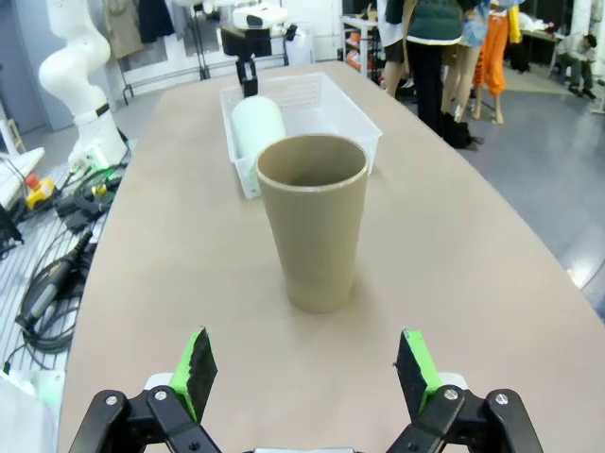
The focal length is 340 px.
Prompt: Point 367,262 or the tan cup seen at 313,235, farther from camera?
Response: Point 367,262

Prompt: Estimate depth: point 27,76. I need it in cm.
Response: About 299.4 cm

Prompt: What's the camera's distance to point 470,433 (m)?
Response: About 0.084 m

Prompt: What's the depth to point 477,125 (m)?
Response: About 2.478 m

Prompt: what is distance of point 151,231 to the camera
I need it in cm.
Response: About 44.8 cm

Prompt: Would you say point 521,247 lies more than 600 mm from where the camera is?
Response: No

